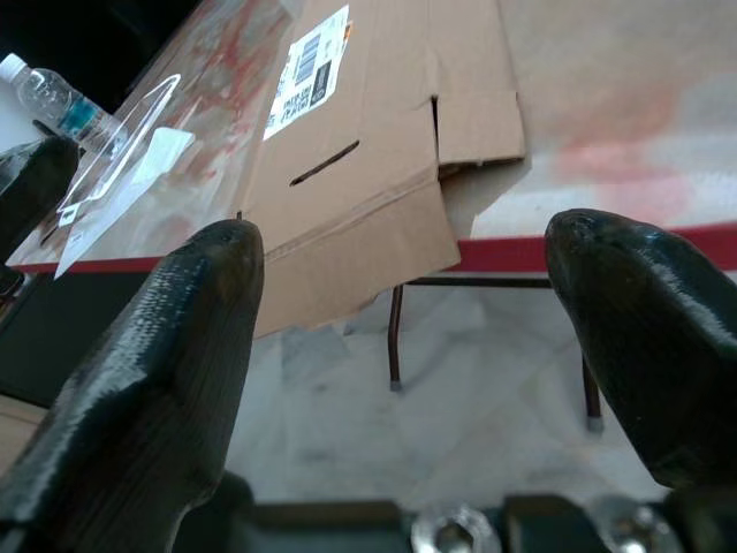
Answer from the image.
Input: Estimate the real-world distance between the spot at (212, 478) and the spot at (278, 53). Measure in inches.
Output: 17.4 in
Input: Estimate the real-world distance between the spot at (336, 264) and the spot at (396, 32). Measure in inches.
Output: 6.4 in
Input: Estimate the real-world distance between the spot at (200, 173) and the spot at (346, 165). Measure in inches.
Output: 8.1 in
Input: Tell me how far into the scene the spot at (212, 478) sits, measured from the camera. Measure in inches.
Output: 2.7 in
Input: Which sits in front relative to the camera, the spot at (336, 264) or the spot at (278, 53)?
Output: The spot at (336, 264)
Input: Give the depth of the spot at (346, 165) relative to the camera. Measure in inches.
Output: 8.6 in
